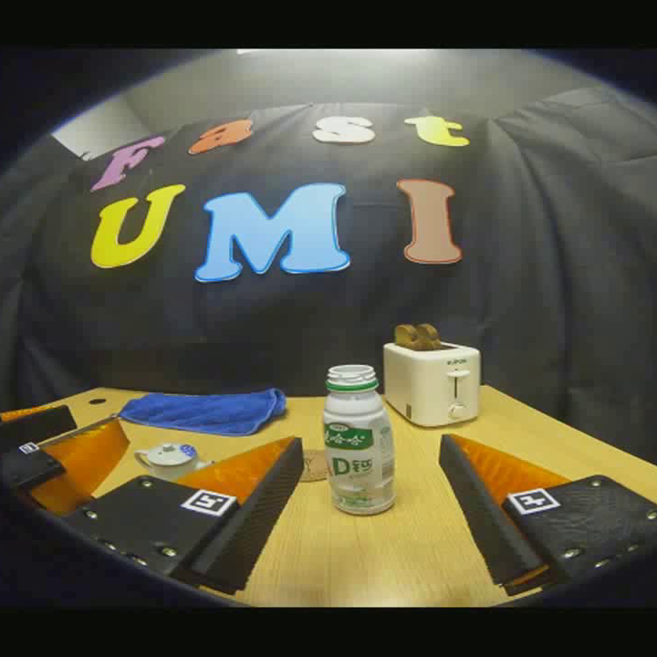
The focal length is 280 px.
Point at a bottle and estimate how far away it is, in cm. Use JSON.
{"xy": [359, 436], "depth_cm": 20.3}
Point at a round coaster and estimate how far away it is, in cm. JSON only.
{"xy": [314, 473], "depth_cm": 30.1}
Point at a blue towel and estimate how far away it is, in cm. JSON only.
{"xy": [209, 413], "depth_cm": 45.4}
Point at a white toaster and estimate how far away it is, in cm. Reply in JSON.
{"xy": [432, 377], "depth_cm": 40.9}
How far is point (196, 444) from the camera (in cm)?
36.4
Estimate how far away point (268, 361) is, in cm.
60.4
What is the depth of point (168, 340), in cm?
57.9
